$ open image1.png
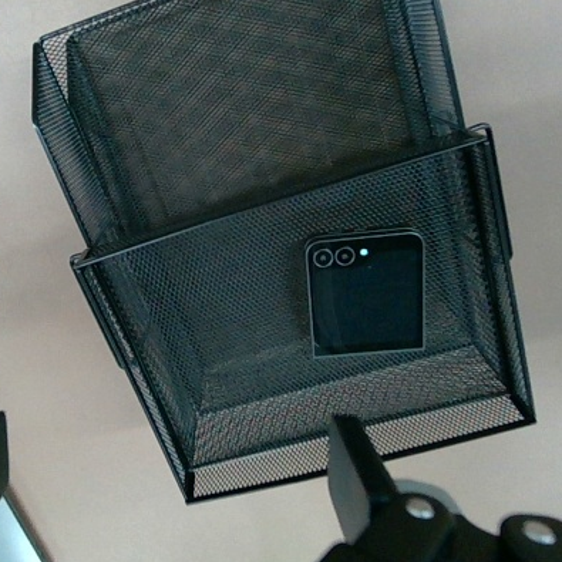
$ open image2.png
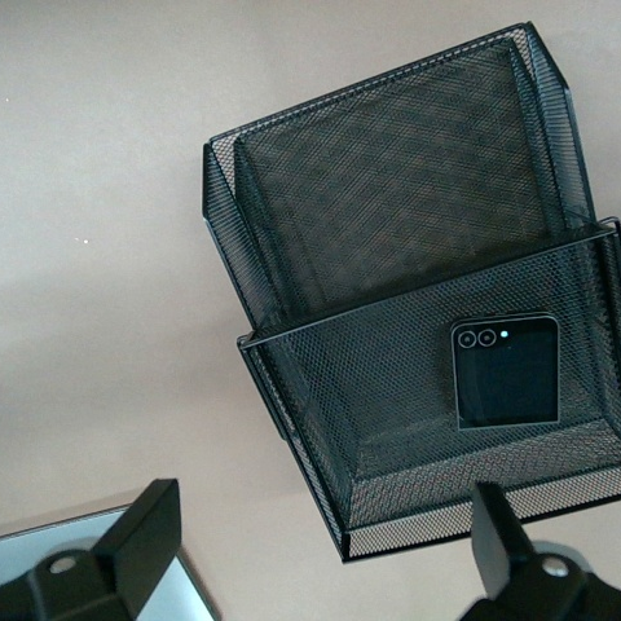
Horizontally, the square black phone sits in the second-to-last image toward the right.
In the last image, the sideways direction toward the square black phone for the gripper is right.
